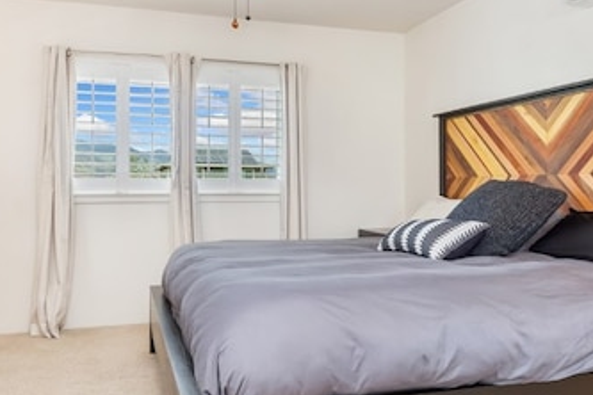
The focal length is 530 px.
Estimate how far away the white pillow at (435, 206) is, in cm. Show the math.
Edges: (409, 219), (460, 201)
Physical size ≈ 35.5 cm
Size in pixels = √((460 − 409)² + (219 − 201)²) = 54 px
Depth = focal length × physical size / size in pixels = 530 × 35.5 / 54 = 348.4 cm
